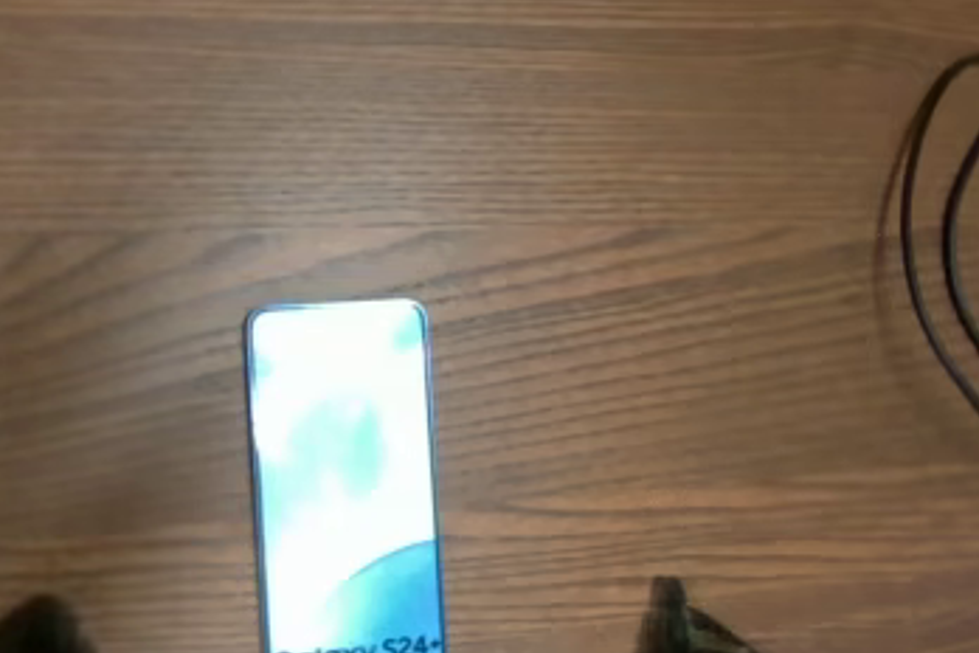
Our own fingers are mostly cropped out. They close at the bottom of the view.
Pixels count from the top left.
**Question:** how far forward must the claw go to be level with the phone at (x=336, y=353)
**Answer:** 10.4 inches

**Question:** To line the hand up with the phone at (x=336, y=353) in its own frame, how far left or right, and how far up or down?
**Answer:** Left by 0.6 inches, down by 4.2 inches

